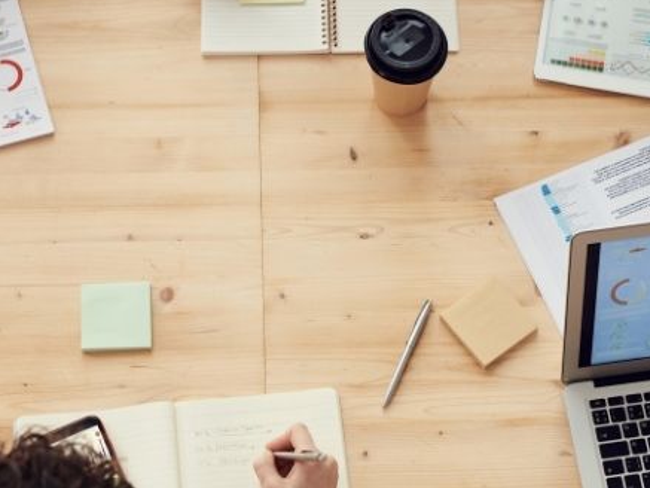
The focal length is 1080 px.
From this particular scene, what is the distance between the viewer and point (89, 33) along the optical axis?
4.38ft

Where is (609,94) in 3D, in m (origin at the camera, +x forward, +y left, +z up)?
(1.31, -0.34, 0.18)

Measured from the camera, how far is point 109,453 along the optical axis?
3.65 feet

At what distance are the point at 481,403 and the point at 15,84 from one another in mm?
666

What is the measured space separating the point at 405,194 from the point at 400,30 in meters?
0.19

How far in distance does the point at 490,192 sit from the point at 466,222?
5 centimetres

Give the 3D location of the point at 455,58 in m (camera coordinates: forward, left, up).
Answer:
(1.33, -0.16, 0.23)

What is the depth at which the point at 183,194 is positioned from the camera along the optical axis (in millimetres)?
1256

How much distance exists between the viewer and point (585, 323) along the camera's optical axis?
1088 millimetres

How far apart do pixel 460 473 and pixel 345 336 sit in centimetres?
19

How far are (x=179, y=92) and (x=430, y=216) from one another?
34cm

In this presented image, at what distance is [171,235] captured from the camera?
1.23 m

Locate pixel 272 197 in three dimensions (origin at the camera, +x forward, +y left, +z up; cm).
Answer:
(126, 6, 5)

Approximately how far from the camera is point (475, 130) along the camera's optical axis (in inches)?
51.0

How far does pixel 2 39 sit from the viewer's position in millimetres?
1321

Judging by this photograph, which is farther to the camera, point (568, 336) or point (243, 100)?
point (243, 100)

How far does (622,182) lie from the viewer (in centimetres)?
126

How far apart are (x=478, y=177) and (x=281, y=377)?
1.08ft

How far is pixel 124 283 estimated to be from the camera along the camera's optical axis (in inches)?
47.5

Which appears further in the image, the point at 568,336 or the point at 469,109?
the point at 469,109
